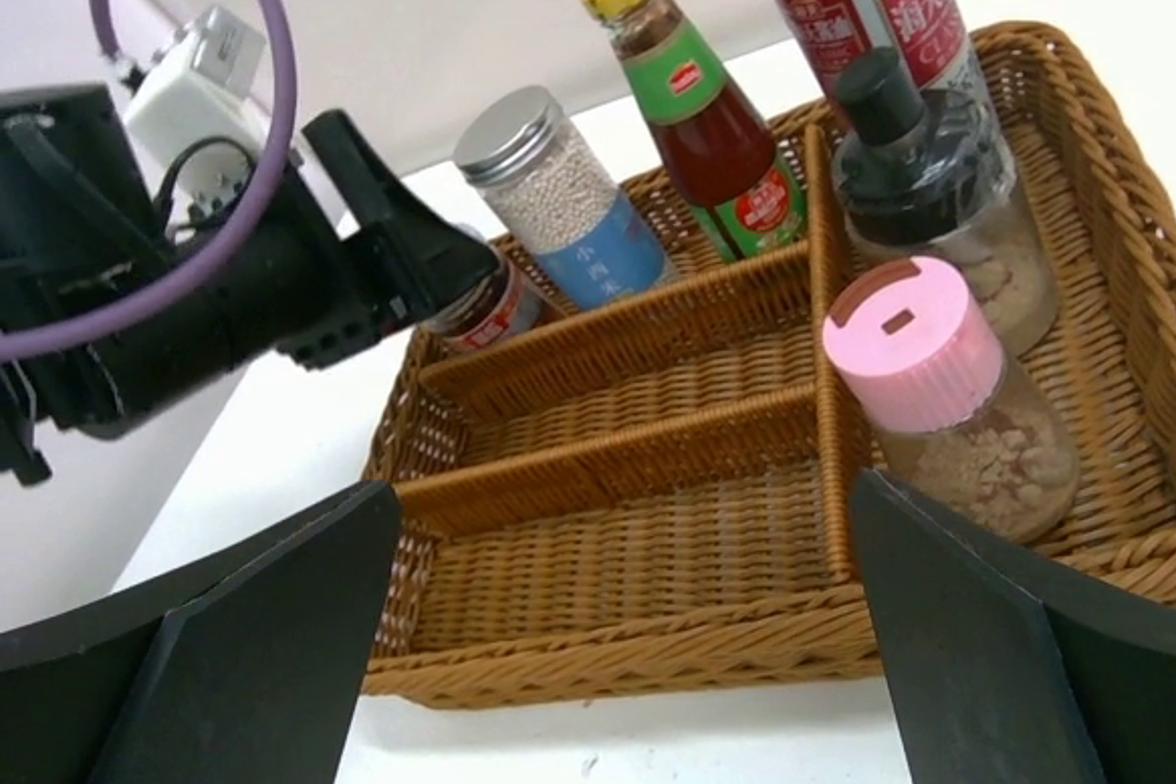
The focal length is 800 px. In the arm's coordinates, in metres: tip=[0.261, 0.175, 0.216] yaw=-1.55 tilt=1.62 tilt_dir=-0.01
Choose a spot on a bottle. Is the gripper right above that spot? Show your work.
Bottle: at (729, 170)
Spot straight below the gripper: (931, 774)
Offset right in the picture ≈ 0.000 m
Offset up in the picture ≈ 0.227 m
Picture right, in the arm's axes = (cos(yaw), sin(yaw)) = (cos(-1.55), sin(-1.55)) = (0.021, -1.000)
Picture up, in the arm's axes = (-sin(yaw), cos(yaw)) = (1.000, 0.021)
Move = offset right · picture right + offset up · picture up = 0.000 · (0.021, -1.000) + 0.227 · (1.000, 0.021) = (0.227, 0.005) m
Goal = tip + move = (0.261, 0.175) + (0.227, 0.005) = (0.488, 0.180) m
Distance to move = √(0.227² + 0.005²) = 0.227 m
Lined up (within 0.02 m)? 0.227 ≥ 0.02, so no
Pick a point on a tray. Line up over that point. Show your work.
Tray: at (692, 569)
Spot straight below the gripper: (931, 774)
Offset right in the picture ≈ -0.082 m
Offset up in the picture ≈ 0.100 m
Picture right, in the arm's axes = (cos(yaw), sin(yaw)) = (cos(-1.55), sin(-1.55)) = (0.021, -1.000)
Picture up, in the arm's axes = (-sin(yaw), cos(yaw)) = (1.000, 0.021)
Move = offset right · picture right + offset up · picture up = -0.082 · (0.021, -1.000) + 0.100 · (1.000, 0.021) = (0.098, 0.084) m
Goal = tip + move = (0.261, 0.175) + (0.098, 0.084) = (0.359, 0.259) m
Distance to move = √(0.098² + 0.084²) = 0.129 m
Lined up before moving (within 0.02 m)? 0.129 ≥ 0.02, so no
